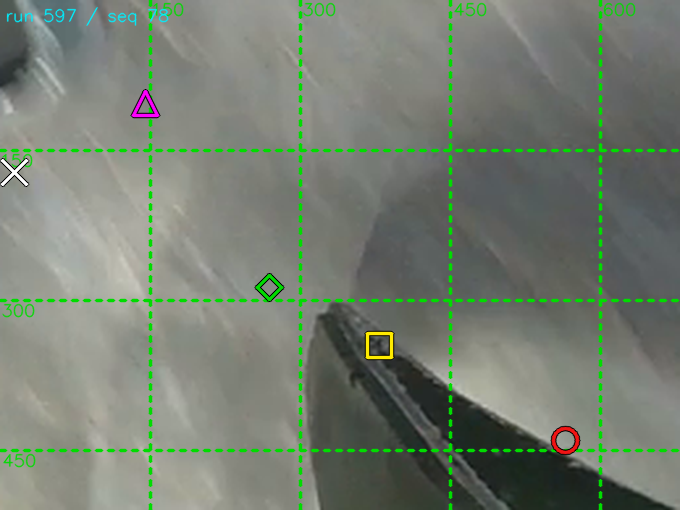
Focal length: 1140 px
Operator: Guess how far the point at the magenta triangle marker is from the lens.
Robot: 169 mm
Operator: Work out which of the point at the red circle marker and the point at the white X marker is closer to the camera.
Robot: the point at the red circle marker
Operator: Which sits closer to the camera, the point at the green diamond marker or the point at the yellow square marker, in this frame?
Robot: the point at the yellow square marker
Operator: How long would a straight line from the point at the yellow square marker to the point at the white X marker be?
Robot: 99 mm
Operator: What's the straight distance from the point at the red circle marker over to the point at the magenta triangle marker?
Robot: 76 mm
